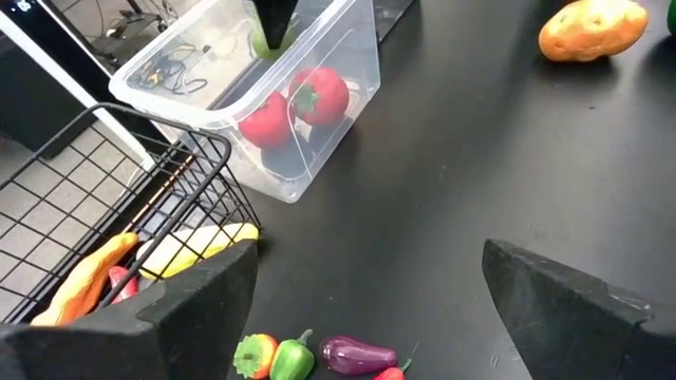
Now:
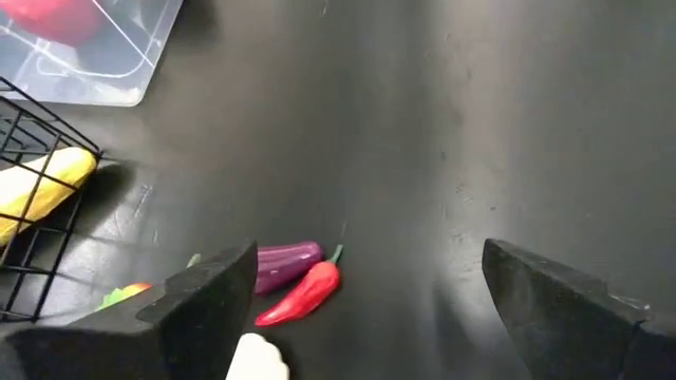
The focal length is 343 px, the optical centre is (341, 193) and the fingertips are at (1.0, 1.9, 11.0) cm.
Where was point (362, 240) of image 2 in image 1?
[428, 361]
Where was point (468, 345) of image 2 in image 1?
out of view
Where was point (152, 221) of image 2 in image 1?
[285, 289]
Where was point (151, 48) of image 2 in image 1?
[314, 163]
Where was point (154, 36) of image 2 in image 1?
[319, 155]
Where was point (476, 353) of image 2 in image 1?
out of view
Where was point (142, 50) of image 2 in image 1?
[307, 163]
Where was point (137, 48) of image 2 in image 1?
[305, 161]
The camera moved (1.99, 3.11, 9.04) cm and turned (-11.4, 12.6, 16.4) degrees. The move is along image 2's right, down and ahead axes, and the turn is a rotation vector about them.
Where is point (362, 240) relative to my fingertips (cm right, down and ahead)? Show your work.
In image 1: (428, 361)
Lens distortion: small, but the shift is too small to rely on once the turn is undone
Estimated depth ~ 19.2 cm
Right of the camera = (x - centre x) * depth / focal length = (362 - 341) * 19.2 / 343 = 1.2 cm
Down from the camera = (y - centre y) * depth / focal length = (240 - 193) * 19.2 / 343 = 2.6 cm
Offset = (right, down, depth) - fingertips = (1.2, 2.6, 19.2) - (1.0, 1.9, 11.0) = (0.2, 0.7, 8.2) cm
Between the fingers? no
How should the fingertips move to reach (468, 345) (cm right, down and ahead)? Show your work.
In image 1: out of view, so can't triangulate
Estimated depth ~ 16.5 cm
Right of the camera = (x - centre x) * depth / focal length = (468 - 341) * 16.5 / 343 = 6.1 cm
Down from the camera = (y - centre y) * depth / focal length = (345 - 193) * 16.5 / 343 = 7.3 cm
Offset = (right, down, depth) - fingertips = (6.1, 7.3, 16.5) - (1.0, 1.9, 11.0) = (5.1, 5.4, 5.5) cm
Between the fingers? no
